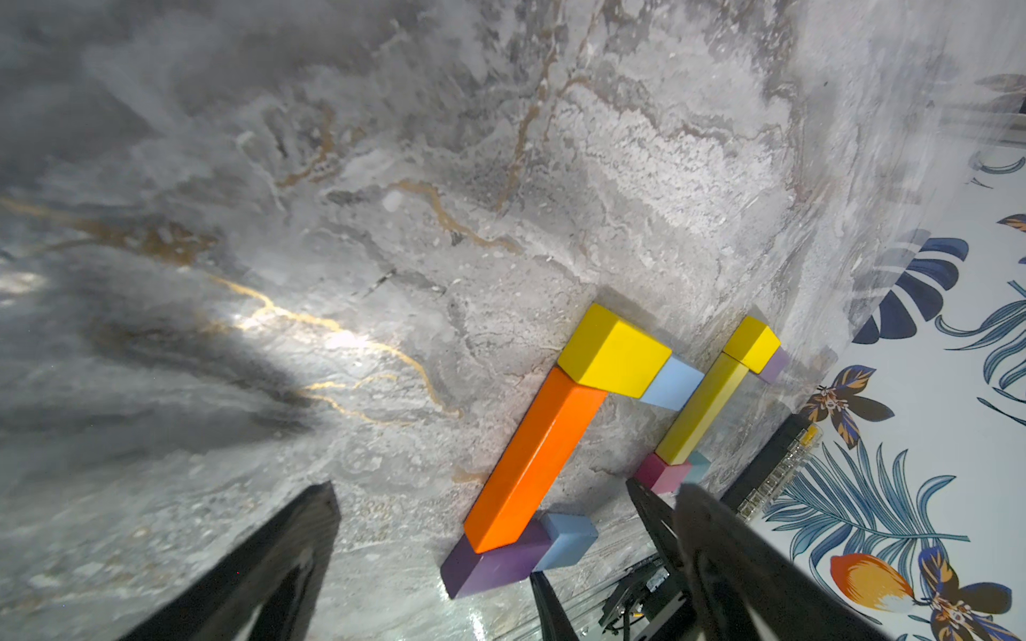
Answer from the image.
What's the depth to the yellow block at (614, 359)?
6.0 inches.
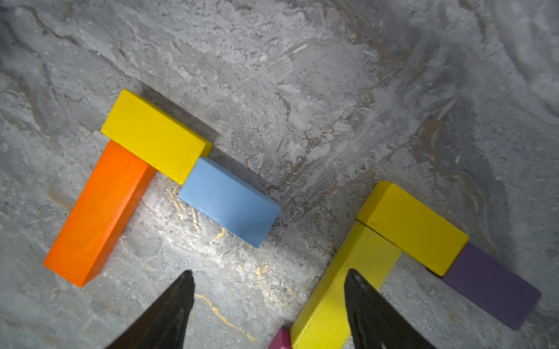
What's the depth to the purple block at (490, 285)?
4.9 inches.
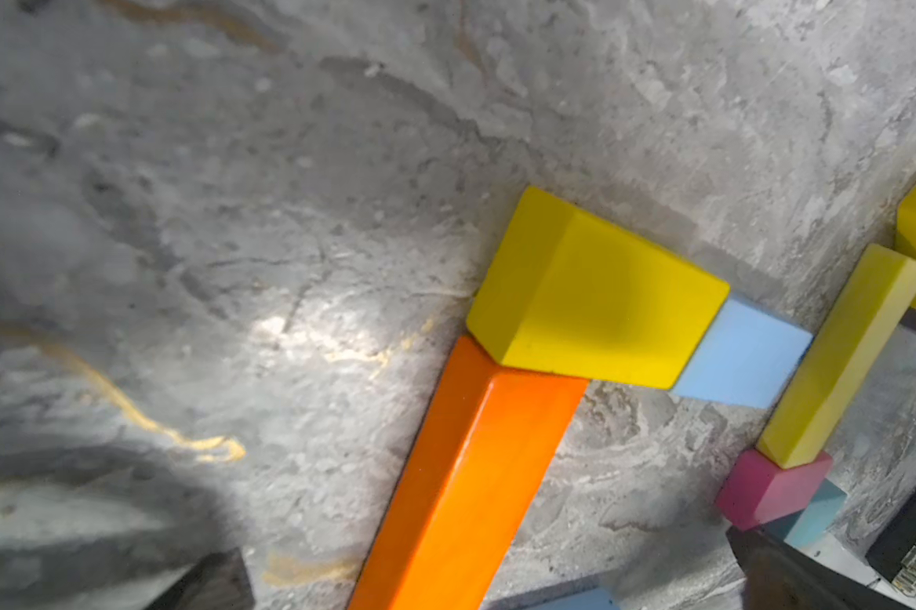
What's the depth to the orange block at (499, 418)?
4.1 inches.
